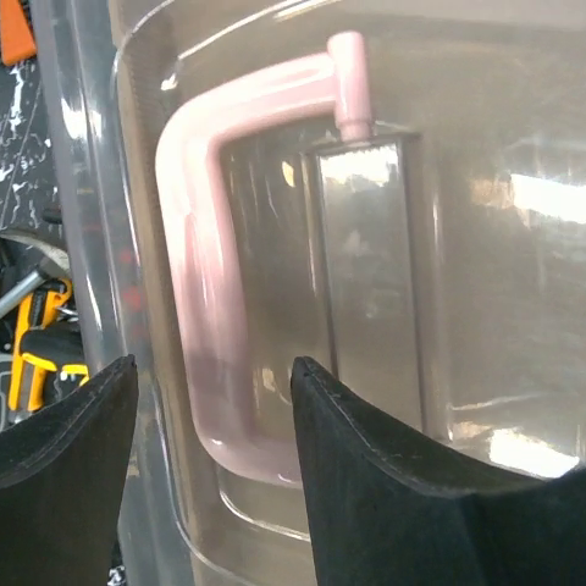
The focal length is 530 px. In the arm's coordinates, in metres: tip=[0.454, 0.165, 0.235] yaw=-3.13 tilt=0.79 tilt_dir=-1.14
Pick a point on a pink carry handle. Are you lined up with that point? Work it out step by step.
Pink carry handle: pixel (203, 282)
Going straight down, the gripper lands at: (212, 366)
Gap right in the picture ≈ 0.002 m
Gap up in the picture ≈ 0.026 m
Picture right, in the arm's axes = (cos(yaw), sin(yaw)) = (cos(-3.13), sin(-3.13)) = (-1.000, -0.012)
Picture up, in the arm's axes = (-sin(yaw), cos(yaw)) = (0.012, -1.000)
Move = gap right × picture right + gap up × picture up = 0.002 × (-1.000, -0.012) + 0.026 × (0.012, -1.000) = (-0.002, -0.026) m
Goal = tip + move = (0.454, 0.165) + (-0.002, -0.026) = (0.452, 0.139) m
Length of the move = √((-0.002)² + (-0.026)²) = 0.026 m
Lined up (within 0.02 m)? 0.026 ≥ 0.02, so no
